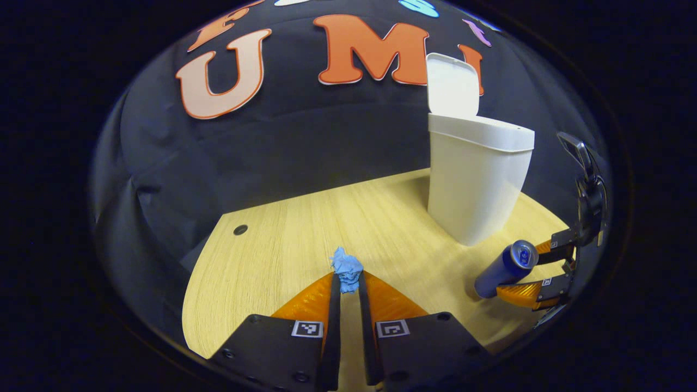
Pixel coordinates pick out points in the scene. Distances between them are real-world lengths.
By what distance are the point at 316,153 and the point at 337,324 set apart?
1.443ft

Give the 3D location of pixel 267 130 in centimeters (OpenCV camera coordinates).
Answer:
(-20.2, -19.5, 37.0)

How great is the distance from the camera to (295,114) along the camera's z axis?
0.370m

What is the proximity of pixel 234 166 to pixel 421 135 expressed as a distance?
56.6 centimetres

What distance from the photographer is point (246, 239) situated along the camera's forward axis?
0.364 m

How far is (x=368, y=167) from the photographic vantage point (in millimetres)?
514

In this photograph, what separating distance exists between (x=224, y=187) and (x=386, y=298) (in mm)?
505

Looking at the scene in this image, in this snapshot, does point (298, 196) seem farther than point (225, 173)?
Yes

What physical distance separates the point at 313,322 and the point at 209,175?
0.503m

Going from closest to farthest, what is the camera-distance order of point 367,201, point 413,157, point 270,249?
1. point 270,249
2. point 367,201
3. point 413,157

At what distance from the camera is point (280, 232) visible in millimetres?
378

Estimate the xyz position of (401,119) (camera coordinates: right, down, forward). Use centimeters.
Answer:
(15.5, -26.9, 45.2)

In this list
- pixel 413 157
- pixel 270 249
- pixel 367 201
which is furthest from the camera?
pixel 413 157

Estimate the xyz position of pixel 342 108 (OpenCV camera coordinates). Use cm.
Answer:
(-1.7, -26.6, 39.6)

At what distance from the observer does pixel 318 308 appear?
8.0 cm

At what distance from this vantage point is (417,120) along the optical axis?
46.3cm

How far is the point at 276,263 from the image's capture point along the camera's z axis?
0.295 meters

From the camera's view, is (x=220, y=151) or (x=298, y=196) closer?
(x=220, y=151)

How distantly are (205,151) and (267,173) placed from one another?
0.667 ft

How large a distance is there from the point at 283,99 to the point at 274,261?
41.5 cm

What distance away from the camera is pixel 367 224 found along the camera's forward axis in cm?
36.9

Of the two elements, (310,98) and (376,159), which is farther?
(376,159)

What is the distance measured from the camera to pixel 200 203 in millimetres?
394
